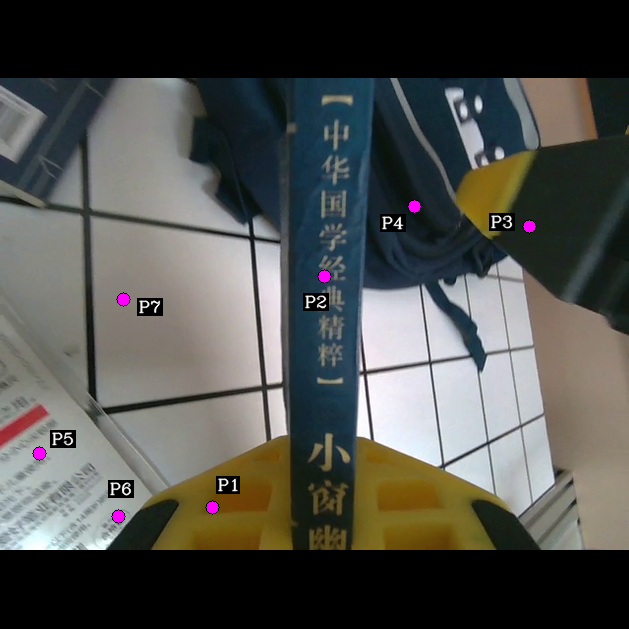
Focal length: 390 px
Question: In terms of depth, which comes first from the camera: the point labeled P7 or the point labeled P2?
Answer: the point labeled P2

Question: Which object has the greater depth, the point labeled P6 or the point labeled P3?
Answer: the point labeled P6

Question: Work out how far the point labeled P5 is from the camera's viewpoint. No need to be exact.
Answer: 7 inches

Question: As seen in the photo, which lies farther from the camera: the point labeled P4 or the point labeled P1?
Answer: the point labeled P4

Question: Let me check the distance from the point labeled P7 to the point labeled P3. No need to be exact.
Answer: 7 inches

